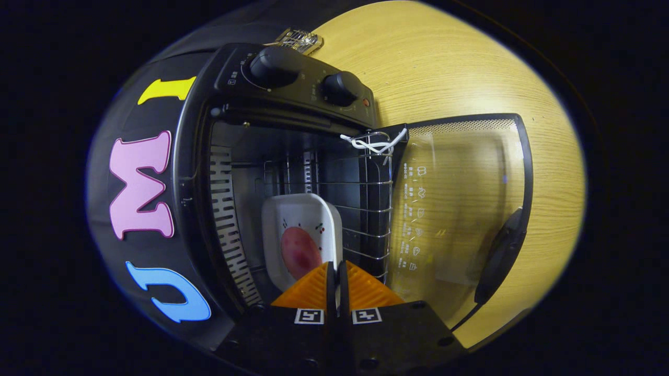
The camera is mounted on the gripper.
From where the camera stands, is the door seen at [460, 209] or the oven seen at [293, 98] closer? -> The oven is nearer.
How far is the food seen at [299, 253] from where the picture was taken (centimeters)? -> Around 19 cm.
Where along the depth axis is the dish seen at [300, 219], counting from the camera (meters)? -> Roughly 0.19 m.
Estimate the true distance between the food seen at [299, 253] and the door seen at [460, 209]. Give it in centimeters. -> I get 19 cm.
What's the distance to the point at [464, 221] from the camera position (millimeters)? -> About 137 mm.
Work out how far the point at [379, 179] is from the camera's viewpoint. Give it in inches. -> I'd say 6 in.
